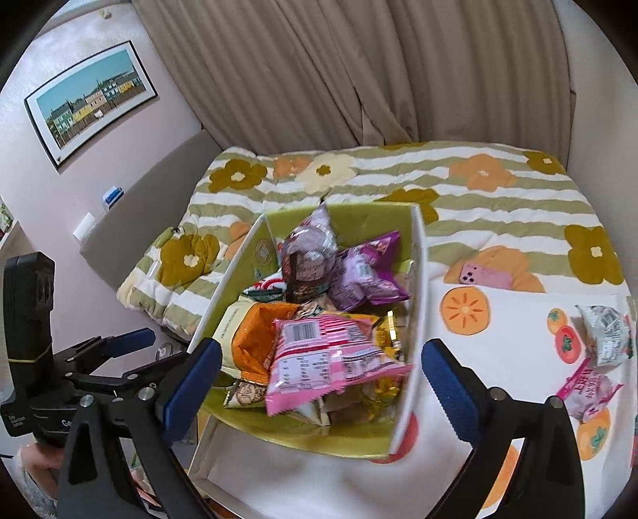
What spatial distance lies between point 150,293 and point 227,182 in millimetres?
598

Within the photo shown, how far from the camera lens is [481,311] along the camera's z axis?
28.3cm

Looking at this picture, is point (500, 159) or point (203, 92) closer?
point (500, 159)

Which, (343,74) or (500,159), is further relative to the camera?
(343,74)

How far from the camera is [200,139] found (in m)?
1.139

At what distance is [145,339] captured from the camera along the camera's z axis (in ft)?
0.584

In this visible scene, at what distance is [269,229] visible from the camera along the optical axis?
388 mm

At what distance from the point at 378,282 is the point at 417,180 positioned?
0.651 m

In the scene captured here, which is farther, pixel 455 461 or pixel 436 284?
pixel 436 284

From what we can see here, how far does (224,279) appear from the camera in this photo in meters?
0.313

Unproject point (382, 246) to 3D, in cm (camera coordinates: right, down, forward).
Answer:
(8.3, -3.3, 32.0)

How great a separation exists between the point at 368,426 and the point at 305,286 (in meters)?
0.177

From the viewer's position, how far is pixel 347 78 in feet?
2.815

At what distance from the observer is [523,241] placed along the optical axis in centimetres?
49.2

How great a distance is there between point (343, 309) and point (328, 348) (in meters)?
0.130

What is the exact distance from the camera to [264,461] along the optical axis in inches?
9.70

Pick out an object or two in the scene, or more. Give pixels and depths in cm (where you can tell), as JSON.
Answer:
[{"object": "box", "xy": [415, 319]}, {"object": "closed curtains", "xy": [359, 80], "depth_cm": 83.7}]

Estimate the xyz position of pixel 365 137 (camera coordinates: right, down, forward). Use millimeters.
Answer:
(226, -666, 1071)
